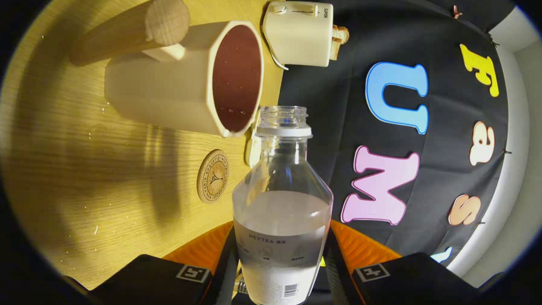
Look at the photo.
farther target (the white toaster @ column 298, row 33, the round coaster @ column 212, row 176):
The white toaster
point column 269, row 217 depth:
9.6 cm
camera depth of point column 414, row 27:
56.9 cm
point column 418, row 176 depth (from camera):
64.8 cm
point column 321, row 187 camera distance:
10.8 cm
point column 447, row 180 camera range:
61.7 cm
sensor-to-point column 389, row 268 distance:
6.5 cm
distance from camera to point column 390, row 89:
64.2 cm
